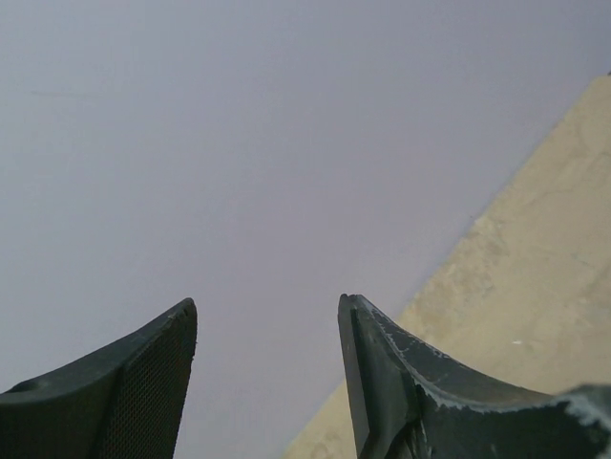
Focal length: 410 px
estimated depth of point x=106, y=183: 381 millimeters
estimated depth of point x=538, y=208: 431 millimeters
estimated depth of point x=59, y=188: 372 millimeters
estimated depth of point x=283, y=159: 415 millimeters
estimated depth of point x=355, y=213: 454 millimeters
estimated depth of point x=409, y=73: 418 millimeters
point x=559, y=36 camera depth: 444 millimeters
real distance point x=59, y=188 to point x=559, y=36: 526 millimeters
